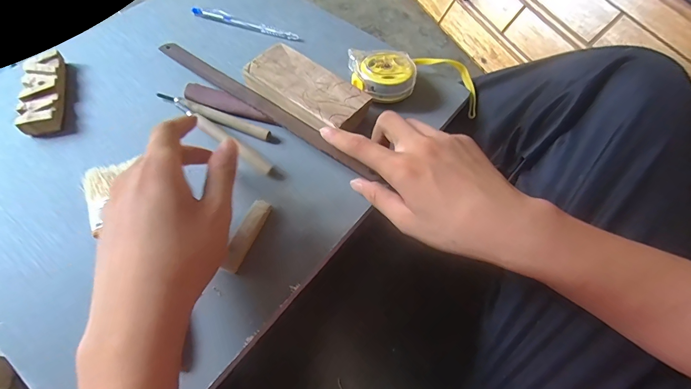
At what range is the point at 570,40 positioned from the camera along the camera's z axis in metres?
0.447

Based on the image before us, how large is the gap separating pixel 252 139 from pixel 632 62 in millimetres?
361

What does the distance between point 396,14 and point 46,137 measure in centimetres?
80.7

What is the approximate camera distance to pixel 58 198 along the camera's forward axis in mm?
323

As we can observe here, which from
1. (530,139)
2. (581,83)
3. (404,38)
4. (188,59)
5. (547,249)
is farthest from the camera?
(404,38)

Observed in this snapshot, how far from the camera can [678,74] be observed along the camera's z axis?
1.064 feet

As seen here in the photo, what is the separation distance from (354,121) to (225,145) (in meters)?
0.129

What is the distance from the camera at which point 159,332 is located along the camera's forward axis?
18.5cm

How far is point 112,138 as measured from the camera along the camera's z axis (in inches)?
14.25

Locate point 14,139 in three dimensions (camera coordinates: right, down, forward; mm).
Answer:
(-325, -54, 354)

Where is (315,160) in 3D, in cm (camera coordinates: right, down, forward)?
(-3.0, -3.4, 35.2)

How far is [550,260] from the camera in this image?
244 mm

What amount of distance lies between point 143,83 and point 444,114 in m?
0.337

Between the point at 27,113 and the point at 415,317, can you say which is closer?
the point at 27,113

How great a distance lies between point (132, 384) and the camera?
0.170m

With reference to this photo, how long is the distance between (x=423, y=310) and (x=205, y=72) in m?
0.403

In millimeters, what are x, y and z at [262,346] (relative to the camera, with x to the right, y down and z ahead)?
(-110, 202, 479)

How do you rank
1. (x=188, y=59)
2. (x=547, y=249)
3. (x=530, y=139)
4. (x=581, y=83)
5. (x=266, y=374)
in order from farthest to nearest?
(x=266, y=374), (x=188, y=59), (x=530, y=139), (x=581, y=83), (x=547, y=249)

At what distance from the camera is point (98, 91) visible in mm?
394

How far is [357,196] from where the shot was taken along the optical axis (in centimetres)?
32.8

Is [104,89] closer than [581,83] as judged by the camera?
No

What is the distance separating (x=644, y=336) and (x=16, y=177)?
0.545m

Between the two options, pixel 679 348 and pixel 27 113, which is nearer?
pixel 679 348
